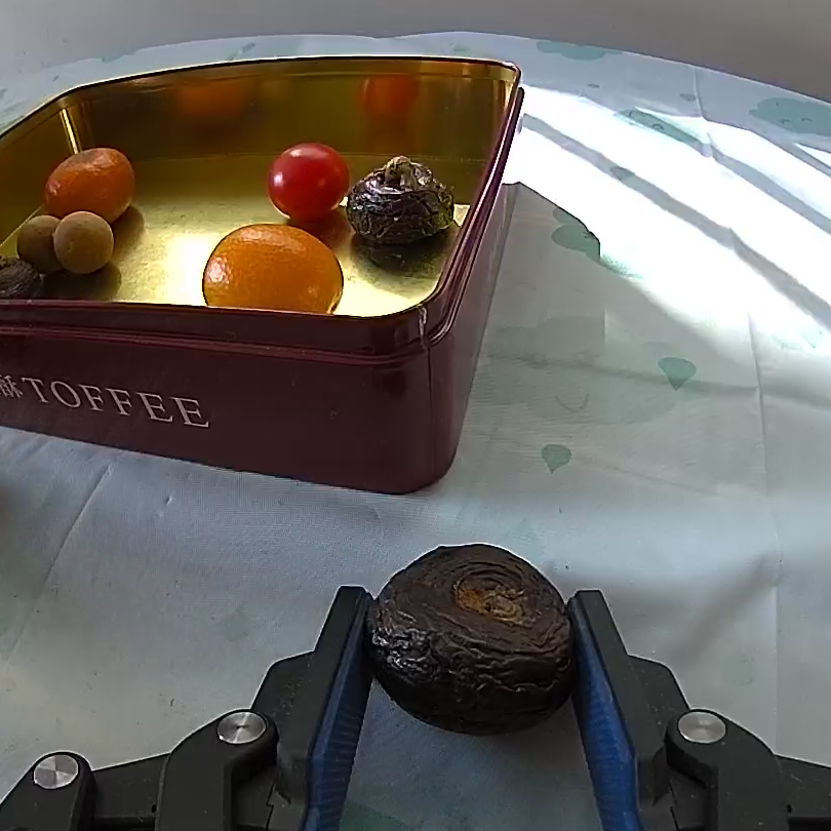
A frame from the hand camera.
Prompt: The arm nudges the cherry tomato @ (x=308, y=180) directly toward the wrinkled dark fruit @ (x=468, y=629). In which image direction does the cherry tomato @ (x=308, y=180) move, left or right?
A) left
B) right
Response: B

Prompt: Should I advise someone starting from the wrinkled dark fruit @ (x=468, y=629) to search to the right in the image for the cherry tomato @ (x=308, y=180)?
A) yes
B) no
Response: B

Prompt: A list sorted from nearest to farthest from the camera puts the cherry tomato @ (x=308, y=180) before the wrinkled dark fruit @ (x=468, y=629). Is that order correct or wrong?
A) wrong
B) correct
Response: A

